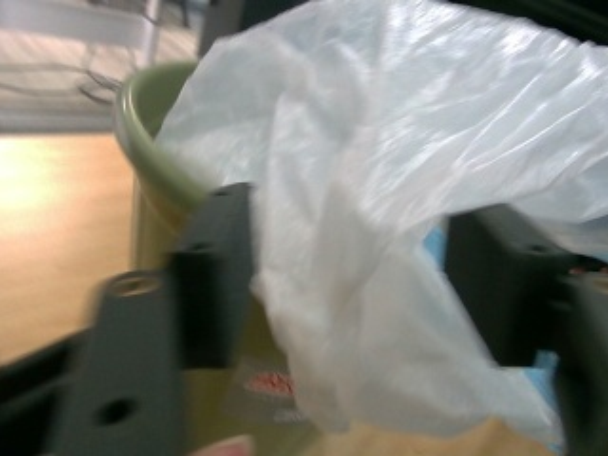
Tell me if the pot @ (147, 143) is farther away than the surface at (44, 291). no
